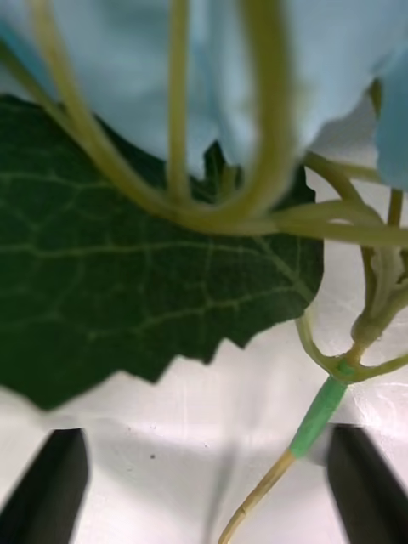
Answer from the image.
(1) How much further from the camera does point [77, 424] appear to be than point [354, 136]? (Unit: cm)
Solution: Around 3.5 cm.
(2) At what distance from the camera does point [280, 361] appear? (Unit: cm)
Solution: Around 9.3 cm.
(3) Tell me the distance between the camera and point [321, 189]. (Unit: cm)
Solution: Around 7.8 cm.
(4) Point [308, 443] — depth? (Unit: cm)
Solution: Around 9.6 cm.
(5) Looking at this photo, what's the depth of point [334, 521]? (Unit: cm)
Solution: Around 11.1 cm.
(6) How much is the distance from point [321, 189] to point [87, 425]? (Unit: cm)
Solution: Around 9.9 cm.
(7) What depth does the camera see point [87, 425] at? (Unit: cm)
Solution: Around 10.8 cm.
